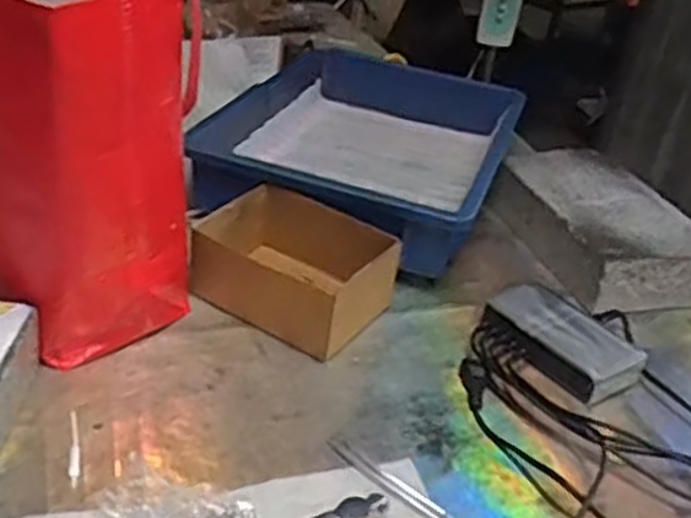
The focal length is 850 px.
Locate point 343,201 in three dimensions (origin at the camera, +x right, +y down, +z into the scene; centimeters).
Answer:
(-0.2, -5.1, 76.5)

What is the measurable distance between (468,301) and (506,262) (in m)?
0.12

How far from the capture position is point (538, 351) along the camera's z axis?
718mm

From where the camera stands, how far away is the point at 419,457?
24.33 inches

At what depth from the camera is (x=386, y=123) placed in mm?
1055

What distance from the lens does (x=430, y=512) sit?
57.8cm

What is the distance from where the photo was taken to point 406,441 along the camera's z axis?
633 mm

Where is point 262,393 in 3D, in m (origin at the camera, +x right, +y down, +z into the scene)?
(-0.064, 0.104, 0.658)

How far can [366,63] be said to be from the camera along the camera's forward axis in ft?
3.59

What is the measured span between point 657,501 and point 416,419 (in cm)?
17.8

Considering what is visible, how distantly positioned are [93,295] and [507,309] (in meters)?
0.35

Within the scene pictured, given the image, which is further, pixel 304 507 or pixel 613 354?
pixel 613 354

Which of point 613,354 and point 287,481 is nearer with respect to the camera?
point 287,481

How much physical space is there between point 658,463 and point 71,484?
42.0 centimetres

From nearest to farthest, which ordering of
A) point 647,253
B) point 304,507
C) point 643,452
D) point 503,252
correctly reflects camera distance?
1. point 304,507
2. point 643,452
3. point 647,253
4. point 503,252

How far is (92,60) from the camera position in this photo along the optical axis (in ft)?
1.71

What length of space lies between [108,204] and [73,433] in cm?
16.2

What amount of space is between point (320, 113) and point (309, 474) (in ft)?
1.89

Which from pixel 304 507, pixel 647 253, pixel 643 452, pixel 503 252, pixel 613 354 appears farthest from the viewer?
pixel 503 252

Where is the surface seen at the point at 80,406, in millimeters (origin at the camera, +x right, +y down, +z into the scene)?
(-192, 107, 613)

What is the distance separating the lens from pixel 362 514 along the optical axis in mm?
554

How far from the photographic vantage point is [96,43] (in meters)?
0.52
